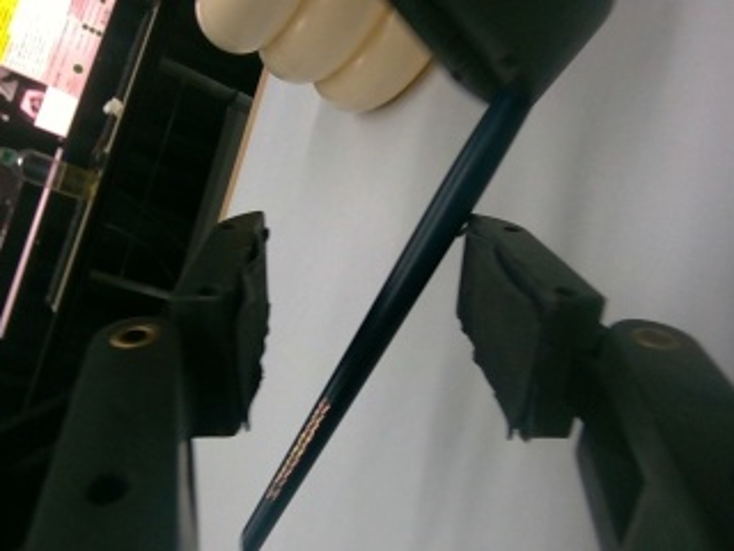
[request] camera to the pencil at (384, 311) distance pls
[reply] 92 millimetres.
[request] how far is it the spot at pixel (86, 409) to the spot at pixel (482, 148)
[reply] 81 millimetres.
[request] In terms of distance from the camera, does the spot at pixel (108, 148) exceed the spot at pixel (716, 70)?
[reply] Yes.
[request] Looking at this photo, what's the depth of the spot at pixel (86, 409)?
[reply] 59 millimetres.
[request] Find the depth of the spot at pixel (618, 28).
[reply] 155 millimetres.
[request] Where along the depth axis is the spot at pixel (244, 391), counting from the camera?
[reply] 87 millimetres.
